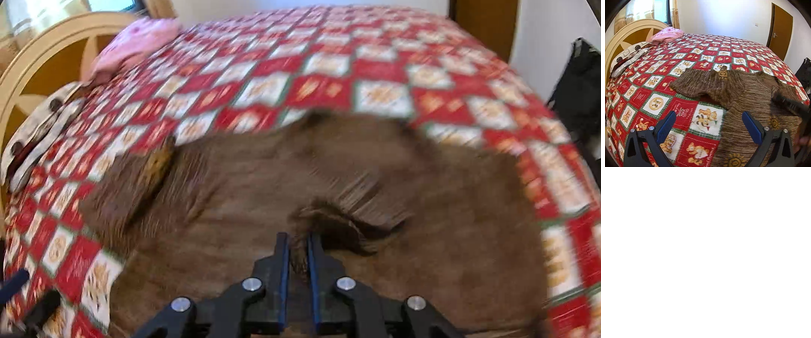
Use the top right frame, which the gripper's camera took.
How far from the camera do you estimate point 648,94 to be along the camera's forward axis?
234mm

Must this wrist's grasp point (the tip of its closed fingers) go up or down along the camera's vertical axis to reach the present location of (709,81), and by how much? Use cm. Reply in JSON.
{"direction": "up", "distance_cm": 5.8}

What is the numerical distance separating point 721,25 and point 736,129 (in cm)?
233.3

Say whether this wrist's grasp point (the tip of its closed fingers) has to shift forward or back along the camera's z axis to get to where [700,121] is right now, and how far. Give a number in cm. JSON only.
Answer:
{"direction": "forward", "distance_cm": 5.8}

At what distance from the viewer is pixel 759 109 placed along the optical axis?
20.2 cm

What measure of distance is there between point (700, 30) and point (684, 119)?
7.775ft

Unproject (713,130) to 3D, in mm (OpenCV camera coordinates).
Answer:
(11, 102, 172)

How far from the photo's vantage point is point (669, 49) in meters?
0.60

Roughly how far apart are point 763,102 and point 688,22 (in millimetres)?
2519

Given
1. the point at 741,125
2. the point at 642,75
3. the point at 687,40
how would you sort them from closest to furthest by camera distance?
1. the point at 741,125
2. the point at 642,75
3. the point at 687,40

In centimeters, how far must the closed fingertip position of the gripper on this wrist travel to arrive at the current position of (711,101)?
10.2

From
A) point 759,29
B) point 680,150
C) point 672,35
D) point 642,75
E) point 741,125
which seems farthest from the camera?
point 759,29

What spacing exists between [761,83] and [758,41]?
2.31 m

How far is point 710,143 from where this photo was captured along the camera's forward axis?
14.9 centimetres

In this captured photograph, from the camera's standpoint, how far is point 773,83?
290 mm

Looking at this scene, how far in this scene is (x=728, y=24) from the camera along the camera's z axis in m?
1.58

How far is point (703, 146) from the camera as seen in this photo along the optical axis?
0.14 meters

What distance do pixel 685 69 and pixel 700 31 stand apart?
6.977ft

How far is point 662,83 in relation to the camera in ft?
0.92

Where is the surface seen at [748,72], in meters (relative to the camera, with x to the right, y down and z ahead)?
(0.193, -0.079, 0.351)

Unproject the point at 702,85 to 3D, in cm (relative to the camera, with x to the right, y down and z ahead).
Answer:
(-2.2, -0.9, 28.1)

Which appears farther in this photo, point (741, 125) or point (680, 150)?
point (741, 125)

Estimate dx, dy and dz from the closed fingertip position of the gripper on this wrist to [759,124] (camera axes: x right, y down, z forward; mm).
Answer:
(58, 7, -61)

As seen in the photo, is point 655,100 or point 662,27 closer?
point 655,100

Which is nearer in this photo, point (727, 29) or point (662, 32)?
point (662, 32)

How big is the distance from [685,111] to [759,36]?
2.57 meters

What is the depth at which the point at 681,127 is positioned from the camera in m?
0.17
